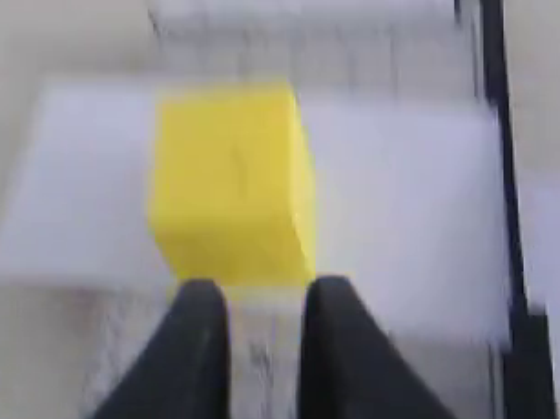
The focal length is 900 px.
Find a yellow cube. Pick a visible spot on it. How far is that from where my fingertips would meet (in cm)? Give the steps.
Where the fingertips would meet: at (265, 343), depth ≈ 12.0 cm
Yellow cube: at (232, 190), depth ≈ 36.3 cm
Forward = object depth − fingertip depth = 36.3 − 12.0 = 24.3 cm
Right of the fingertips ≈ -1.4 cm
Down from the fingertips ≈ 0.3 cm
Distance = √(forward² + right² + down²) = √(24.3² + (-1.4)² + 0.3²) = 24.3 cm
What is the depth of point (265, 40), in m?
0.48
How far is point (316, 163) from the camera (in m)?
0.43
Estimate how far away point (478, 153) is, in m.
0.42
